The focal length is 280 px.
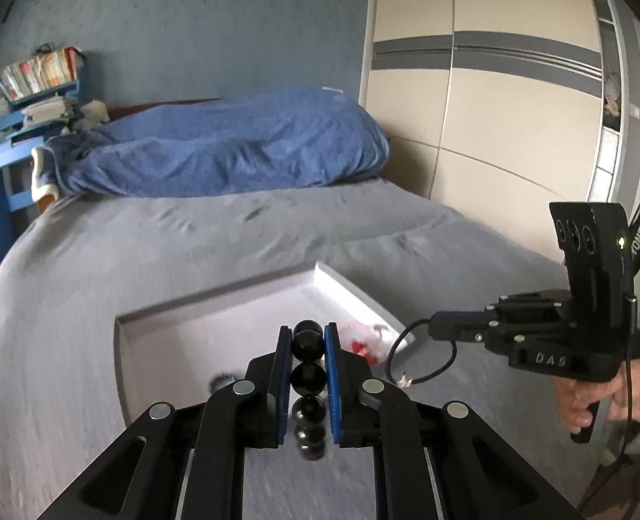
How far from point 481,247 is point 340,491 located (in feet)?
2.075

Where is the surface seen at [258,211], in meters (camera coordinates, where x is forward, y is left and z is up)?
(0.683, 0.155, 0.124)

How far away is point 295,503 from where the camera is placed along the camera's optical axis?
0.489ft

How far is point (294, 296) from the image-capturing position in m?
0.381

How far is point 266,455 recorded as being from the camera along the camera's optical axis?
185mm

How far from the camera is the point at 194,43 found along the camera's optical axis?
3.752 ft

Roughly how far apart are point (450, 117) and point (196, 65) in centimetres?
150.9

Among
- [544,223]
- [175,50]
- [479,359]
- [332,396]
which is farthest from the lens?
[175,50]

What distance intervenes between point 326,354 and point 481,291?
44.9 cm

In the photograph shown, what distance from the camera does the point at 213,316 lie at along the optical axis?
1.074 ft

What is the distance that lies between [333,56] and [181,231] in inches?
71.35

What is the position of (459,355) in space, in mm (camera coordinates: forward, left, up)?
(307, -180, -120)

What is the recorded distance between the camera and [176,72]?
1.191 meters

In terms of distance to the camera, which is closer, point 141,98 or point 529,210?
point 529,210

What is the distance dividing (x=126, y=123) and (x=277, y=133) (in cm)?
69.1

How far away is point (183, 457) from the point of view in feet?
0.192

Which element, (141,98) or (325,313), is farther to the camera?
(141,98)

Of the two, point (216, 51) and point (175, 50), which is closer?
point (175, 50)

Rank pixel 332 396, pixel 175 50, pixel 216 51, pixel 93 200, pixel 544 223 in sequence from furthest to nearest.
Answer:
pixel 216 51, pixel 175 50, pixel 544 223, pixel 93 200, pixel 332 396

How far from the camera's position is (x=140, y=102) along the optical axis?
1.168 metres

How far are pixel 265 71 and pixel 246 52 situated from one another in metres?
0.192

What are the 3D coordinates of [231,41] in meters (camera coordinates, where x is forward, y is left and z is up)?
(1.245, 0.529, 1.359)

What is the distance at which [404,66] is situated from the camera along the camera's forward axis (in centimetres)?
146.0
